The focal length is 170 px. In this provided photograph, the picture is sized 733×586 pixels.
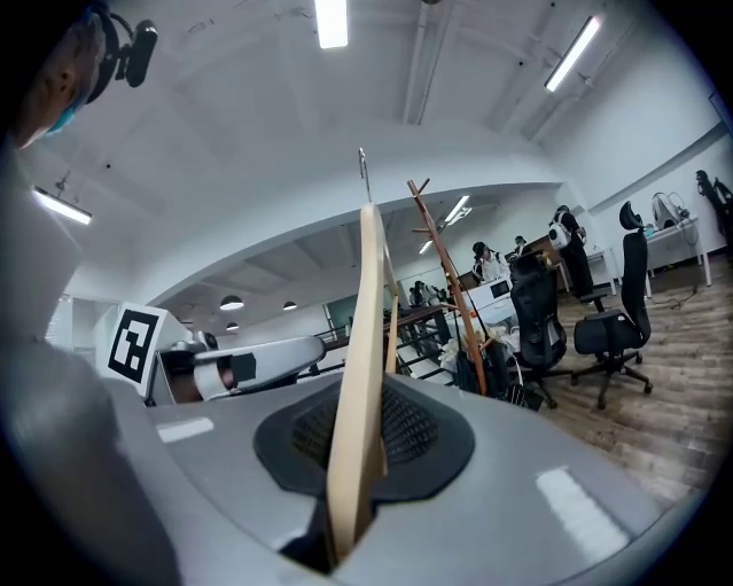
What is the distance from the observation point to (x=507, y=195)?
10.148 feet

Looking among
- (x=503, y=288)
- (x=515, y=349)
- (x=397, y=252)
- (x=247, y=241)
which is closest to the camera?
(x=515, y=349)

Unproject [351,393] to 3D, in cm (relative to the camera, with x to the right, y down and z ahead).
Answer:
(-0.8, 5.2, 8.2)

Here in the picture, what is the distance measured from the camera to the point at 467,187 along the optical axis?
1643 millimetres

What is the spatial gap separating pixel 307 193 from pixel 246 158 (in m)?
1.154

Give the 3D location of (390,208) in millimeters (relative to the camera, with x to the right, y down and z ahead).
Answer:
(254, -902, 1713)

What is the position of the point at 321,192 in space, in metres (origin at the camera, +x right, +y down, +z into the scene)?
(-0.472, -1.053, 1.626)

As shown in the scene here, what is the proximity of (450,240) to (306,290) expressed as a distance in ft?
17.383

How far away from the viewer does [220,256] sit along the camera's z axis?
1524 mm

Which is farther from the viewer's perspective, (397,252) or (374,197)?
(397,252)

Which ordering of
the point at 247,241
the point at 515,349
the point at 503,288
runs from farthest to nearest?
the point at 503,288, the point at 247,241, the point at 515,349

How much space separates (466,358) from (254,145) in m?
3.124

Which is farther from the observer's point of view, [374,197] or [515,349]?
[374,197]

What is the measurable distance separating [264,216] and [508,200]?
4932 millimetres

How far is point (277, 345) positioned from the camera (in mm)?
120

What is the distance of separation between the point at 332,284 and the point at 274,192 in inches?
178.02

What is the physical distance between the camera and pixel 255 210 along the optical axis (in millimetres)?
1591

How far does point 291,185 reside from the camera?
1.636 meters

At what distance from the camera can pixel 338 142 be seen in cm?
171.5

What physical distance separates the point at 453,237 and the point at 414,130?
4185 mm

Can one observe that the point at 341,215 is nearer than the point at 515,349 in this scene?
No

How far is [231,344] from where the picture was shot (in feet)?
19.730

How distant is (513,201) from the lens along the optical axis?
298.6 centimetres
